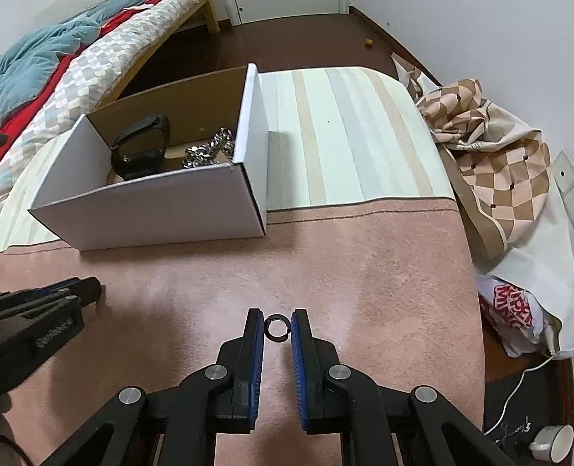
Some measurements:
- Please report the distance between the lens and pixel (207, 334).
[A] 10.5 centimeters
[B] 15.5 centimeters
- [B] 15.5 centimeters
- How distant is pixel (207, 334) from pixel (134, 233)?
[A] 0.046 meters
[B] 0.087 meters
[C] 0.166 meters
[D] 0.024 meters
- [B] 0.087 meters
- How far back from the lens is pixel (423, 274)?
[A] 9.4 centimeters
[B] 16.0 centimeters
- [B] 16.0 centimeters
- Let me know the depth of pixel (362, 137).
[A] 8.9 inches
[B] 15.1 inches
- [A] 8.9 inches
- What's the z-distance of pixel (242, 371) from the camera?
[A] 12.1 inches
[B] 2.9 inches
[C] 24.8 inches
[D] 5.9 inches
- [B] 2.9 inches
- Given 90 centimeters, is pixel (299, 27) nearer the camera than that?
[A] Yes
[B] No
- [B] No
